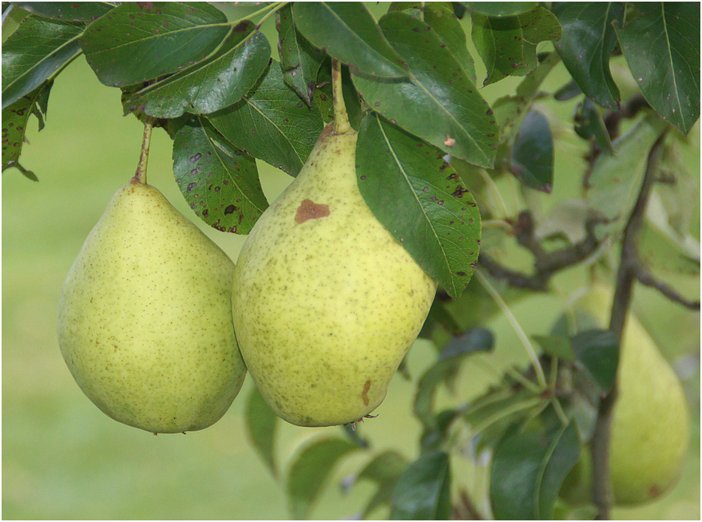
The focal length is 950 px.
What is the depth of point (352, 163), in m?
0.312
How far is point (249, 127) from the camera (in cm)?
33.6
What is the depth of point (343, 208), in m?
0.302
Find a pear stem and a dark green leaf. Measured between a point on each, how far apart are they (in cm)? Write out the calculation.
Pear stem: pixel (339, 100), depth ≈ 31.6 cm
Dark green leaf: pixel (418, 201), depth ≈ 30.3 cm
Offset across the image ≈ 4.3 cm
Depth offset = 31.6 - 30.3 = 1.3 cm
Straight-line distance = √(offset across the image² + depth offset²) = √(4.3² + 1.3²) = 4.5 cm
